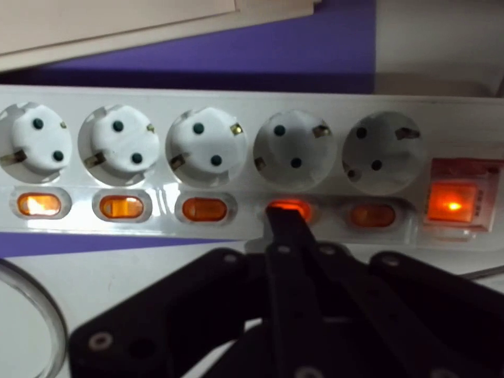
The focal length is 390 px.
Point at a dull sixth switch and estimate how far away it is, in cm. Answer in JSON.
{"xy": [372, 215], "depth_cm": 19.2}
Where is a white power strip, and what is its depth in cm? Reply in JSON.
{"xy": [163, 189], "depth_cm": 19.1}
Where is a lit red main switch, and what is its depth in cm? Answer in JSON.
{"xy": [452, 201], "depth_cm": 19.2}
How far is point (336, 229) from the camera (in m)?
0.20
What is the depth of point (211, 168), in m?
0.20
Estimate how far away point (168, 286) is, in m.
0.10
